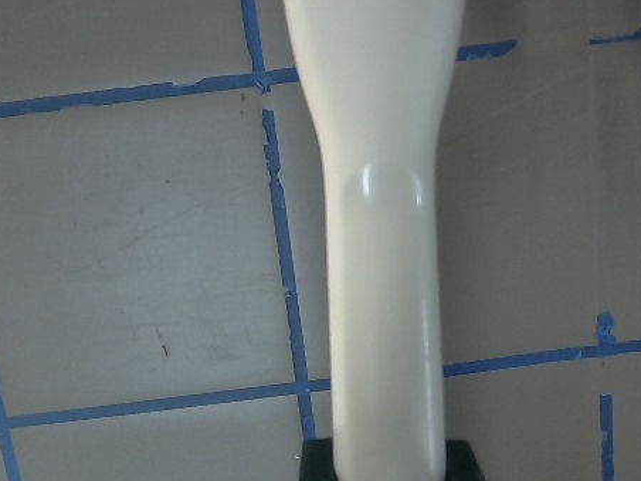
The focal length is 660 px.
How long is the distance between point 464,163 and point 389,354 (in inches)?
15.20

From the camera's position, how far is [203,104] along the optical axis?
0.474 metres

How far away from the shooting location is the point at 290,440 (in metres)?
0.528

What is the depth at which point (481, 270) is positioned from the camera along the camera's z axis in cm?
50.1

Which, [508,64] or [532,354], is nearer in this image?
[508,64]

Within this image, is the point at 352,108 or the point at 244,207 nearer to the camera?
the point at 352,108

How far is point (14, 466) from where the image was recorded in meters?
0.532

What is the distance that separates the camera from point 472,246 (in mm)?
497

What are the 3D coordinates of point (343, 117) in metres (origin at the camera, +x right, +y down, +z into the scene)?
(0.004, -0.021, 0.115)

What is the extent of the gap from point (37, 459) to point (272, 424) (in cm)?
19.1

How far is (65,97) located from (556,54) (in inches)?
13.82

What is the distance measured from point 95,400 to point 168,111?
233mm

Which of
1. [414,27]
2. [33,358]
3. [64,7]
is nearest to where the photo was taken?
[414,27]

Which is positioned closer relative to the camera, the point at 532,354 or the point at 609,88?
the point at 609,88

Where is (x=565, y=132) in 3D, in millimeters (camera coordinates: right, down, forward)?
(179, -79, 479)

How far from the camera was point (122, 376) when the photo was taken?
1.694 feet

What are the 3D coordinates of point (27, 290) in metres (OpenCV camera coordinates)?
(-0.221, 0.038, 0.502)

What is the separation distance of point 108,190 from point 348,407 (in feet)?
1.323

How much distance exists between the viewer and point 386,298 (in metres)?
0.116

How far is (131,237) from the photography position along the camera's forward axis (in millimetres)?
494

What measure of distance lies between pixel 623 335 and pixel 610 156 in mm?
142

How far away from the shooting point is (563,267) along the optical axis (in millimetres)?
500

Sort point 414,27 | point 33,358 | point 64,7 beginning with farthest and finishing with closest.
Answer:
point 33,358 > point 64,7 > point 414,27
